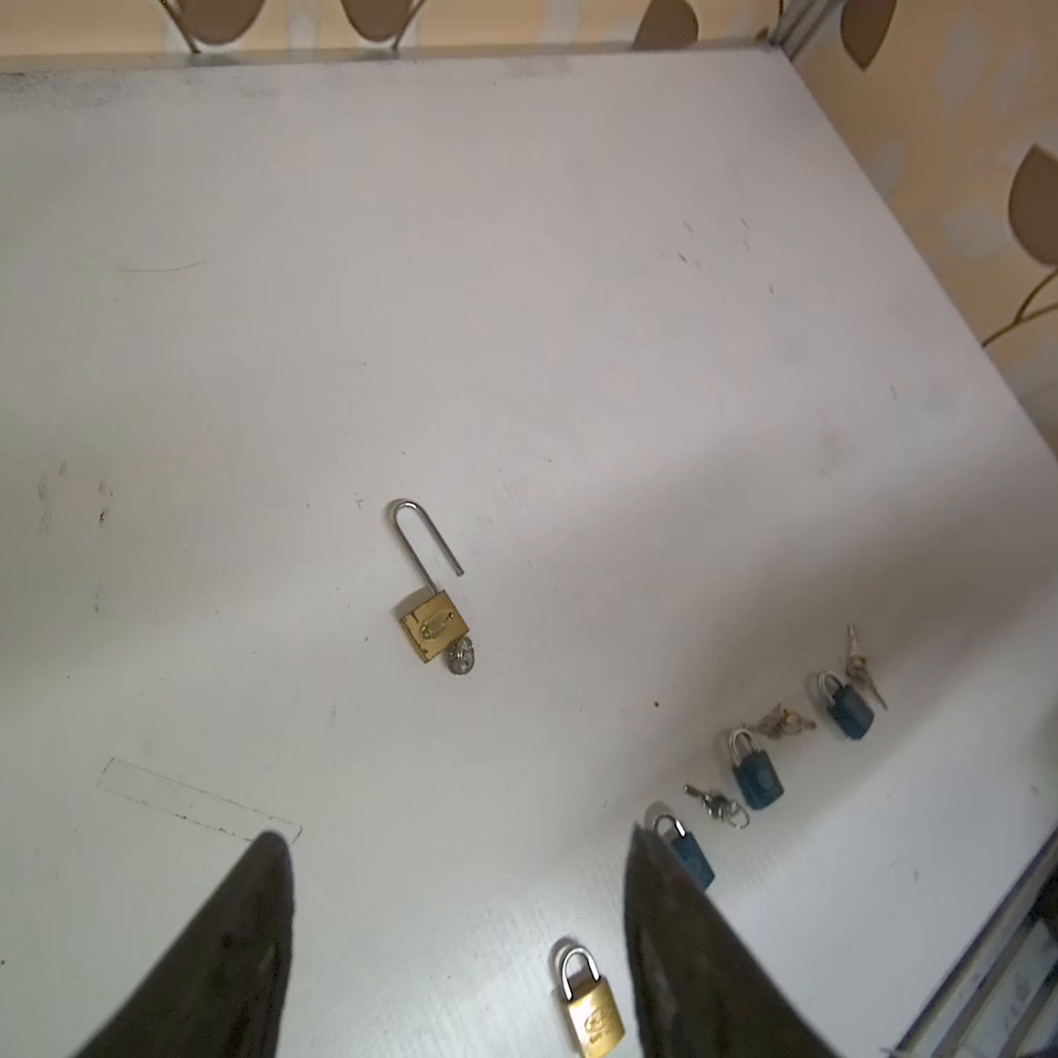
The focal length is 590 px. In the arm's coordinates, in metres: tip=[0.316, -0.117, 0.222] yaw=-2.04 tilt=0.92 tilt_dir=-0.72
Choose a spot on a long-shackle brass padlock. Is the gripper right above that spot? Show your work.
Long-shackle brass padlock: at (438, 629)
Where the gripper would land: (321, 828)
Error right in the picture ≈ 0.053 m
Error up in the picture ≈ 0.090 m
Picture right, in the arm's axes = (cos(yaw), sin(yaw)) = (cos(-2.04), sin(-2.04)) = (-0.452, -0.892)
Picture up, in the arm's axes = (-sin(yaw), cos(yaw)) = (0.892, -0.452)
Move = error right × picture right + error up × picture up = 0.053 × (-0.452, -0.892) + 0.090 × (0.892, -0.452) = (0.056, -0.088) m
Goal = tip + move = (0.316, -0.117) + (0.056, -0.088) = (0.372, -0.205) m
Distance to move = √(0.056² + (-0.088)²) = 0.104 m
Lined up (within 0.02 m)? 0.104 ≥ 0.02, so no
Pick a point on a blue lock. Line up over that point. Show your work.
Blue lock: at (849, 711)
Where the gripper would land: (321, 828)
Error right in the picture ≈ 0.335 m
Error up in the picture ≈ 0.059 m
Picture right, in the arm's axes = (cos(yaw), sin(yaw)) = (cos(-2.04), sin(-2.04)) = (-0.452, -0.892)
Picture up, in the arm's axes = (-sin(yaw), cos(yaw)) = (0.892, -0.452)
Move = error right × picture right + error up × picture up = 0.335 × (-0.452, -0.892) + 0.059 × (0.892, -0.452) = (-0.099, -0.325) m
Goal = tip + move = (0.316, -0.117) + (-0.099, -0.325) = (0.217, -0.442) m
Distance to move = √((-0.099)² + (-0.325)²) = 0.340 m
Lined up already (within 0.02 m)? 0.340 ≥ 0.02, so no
